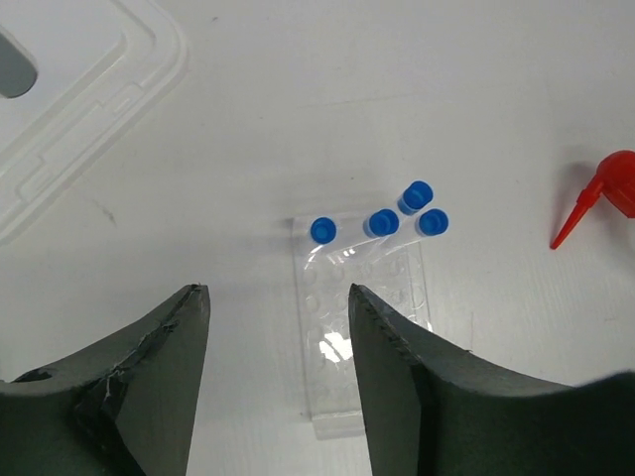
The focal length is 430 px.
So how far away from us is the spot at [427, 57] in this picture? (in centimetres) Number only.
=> 32.4
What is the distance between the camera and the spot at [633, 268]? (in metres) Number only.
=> 0.310
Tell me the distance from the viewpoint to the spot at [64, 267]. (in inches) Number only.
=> 10.9
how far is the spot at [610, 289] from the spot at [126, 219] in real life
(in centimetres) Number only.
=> 33.4
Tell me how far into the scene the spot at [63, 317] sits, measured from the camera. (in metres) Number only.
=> 0.273
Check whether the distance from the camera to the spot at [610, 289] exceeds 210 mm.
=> Yes.
